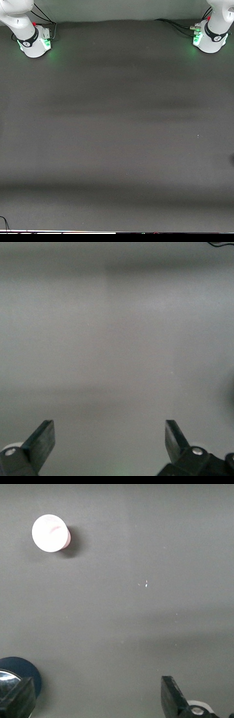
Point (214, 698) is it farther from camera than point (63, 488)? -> Yes.
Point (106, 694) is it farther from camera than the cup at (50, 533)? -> Yes.
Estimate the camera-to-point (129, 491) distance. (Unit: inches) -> 20.7 inches.
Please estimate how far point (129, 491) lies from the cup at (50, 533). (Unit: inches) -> 8.4 inches.
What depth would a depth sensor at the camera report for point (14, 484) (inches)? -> 20.6 inches.
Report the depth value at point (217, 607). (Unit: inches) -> 22.7 inches.
